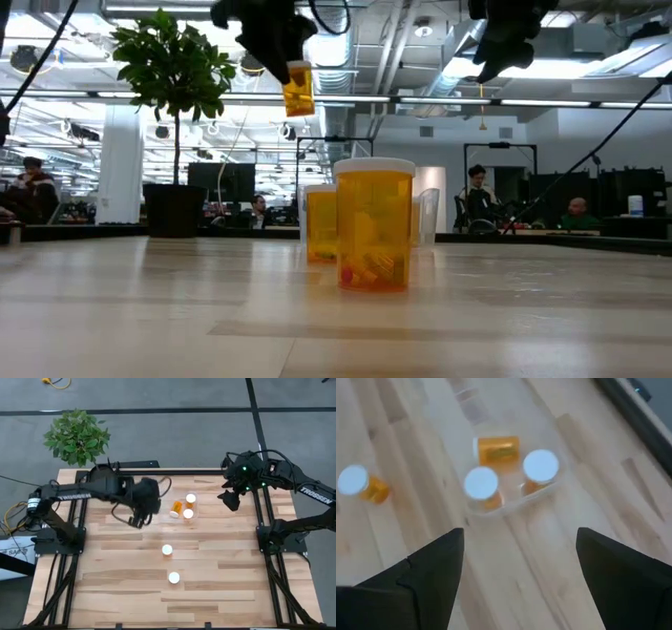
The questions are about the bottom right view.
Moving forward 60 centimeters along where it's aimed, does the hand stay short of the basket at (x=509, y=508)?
No
